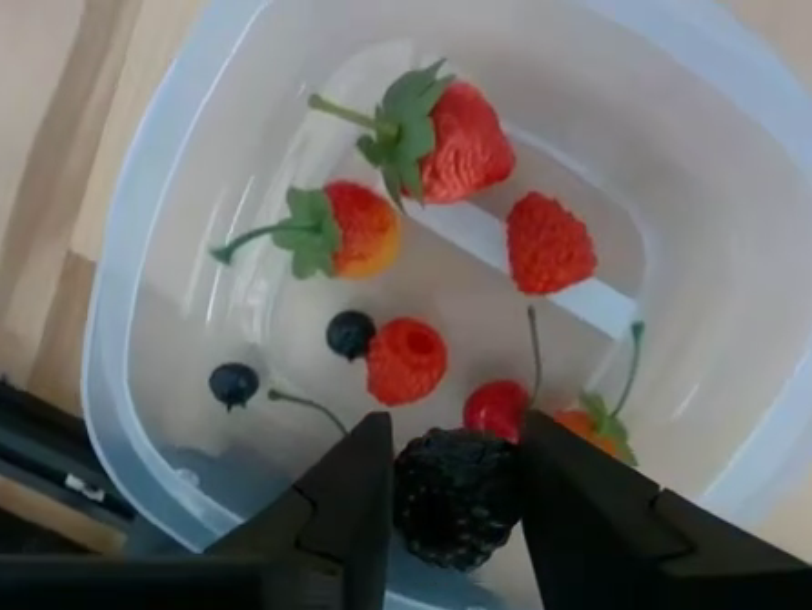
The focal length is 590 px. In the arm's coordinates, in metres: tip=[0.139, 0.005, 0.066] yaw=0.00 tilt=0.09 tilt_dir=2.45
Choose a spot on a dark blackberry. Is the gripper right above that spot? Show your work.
Dark blackberry: pixel (454, 496)
Where the gripper would land: (435, 329)
Gap right in the image: about 0.002 m
Gap up in the image: about 0.001 m
Image right, in the arm's axes = (cos(yaw), sin(yaw)) = (cos(0.00), sin(0.00)) = (1.000, 0.000)
Image up, in the arm's axes = (-sin(yaw), cos(yaw)) = (0.000, 1.000)
Move = gap right * image right + gap up * image up = 0.002 * (1.000, 0.000) + 0.001 * (0.000, 1.000) = (0.002, 0.001) m
Target = tip + move = (0.139, 0.005) + (0.002, 0.001) = (0.141, 0.006) m
Distance to move = sqrt(0.002^2 + 0.001^2) = 0.002 m
Lined up (within 0.02 m)? 0.002 < 0.02, so yes
